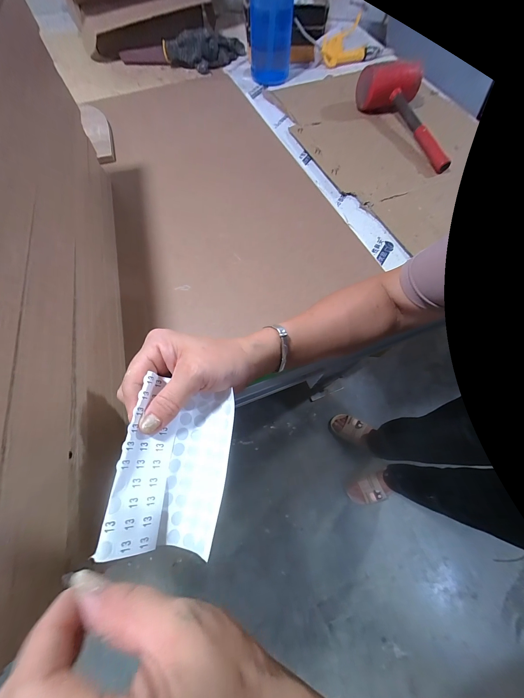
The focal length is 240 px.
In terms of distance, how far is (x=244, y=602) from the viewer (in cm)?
88.2

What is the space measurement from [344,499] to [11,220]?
4.194 ft

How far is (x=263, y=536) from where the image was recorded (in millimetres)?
993

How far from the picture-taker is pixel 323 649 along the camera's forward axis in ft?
2.873

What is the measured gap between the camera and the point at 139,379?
0.609ft

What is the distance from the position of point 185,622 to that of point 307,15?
1175 millimetres

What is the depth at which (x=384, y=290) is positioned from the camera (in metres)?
0.294

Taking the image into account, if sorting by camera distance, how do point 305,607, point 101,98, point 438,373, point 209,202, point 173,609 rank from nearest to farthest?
point 173,609 < point 209,202 < point 101,98 < point 305,607 < point 438,373

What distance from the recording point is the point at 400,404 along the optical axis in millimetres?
1270

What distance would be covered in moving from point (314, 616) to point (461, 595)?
57.8cm

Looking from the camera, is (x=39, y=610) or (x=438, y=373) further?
(x=438, y=373)

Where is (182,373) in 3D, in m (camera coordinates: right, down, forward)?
(-0.059, 0.018, 0.182)

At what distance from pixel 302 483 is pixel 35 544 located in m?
1.088

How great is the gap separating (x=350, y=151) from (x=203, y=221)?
0.391m

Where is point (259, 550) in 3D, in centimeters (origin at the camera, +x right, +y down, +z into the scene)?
(-0.9, 79.8, 97.0)

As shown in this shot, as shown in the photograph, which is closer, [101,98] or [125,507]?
[125,507]

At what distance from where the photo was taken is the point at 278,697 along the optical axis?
112mm

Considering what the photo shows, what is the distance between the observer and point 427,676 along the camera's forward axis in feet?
2.780

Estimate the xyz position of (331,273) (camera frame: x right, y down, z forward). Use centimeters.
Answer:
(11.3, -12.2, 39.8)

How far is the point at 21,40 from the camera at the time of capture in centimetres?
27.2

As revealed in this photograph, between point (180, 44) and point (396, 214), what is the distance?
0.787 meters

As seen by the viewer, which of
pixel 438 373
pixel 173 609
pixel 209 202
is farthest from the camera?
pixel 438 373

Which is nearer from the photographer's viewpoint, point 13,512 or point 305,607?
point 13,512
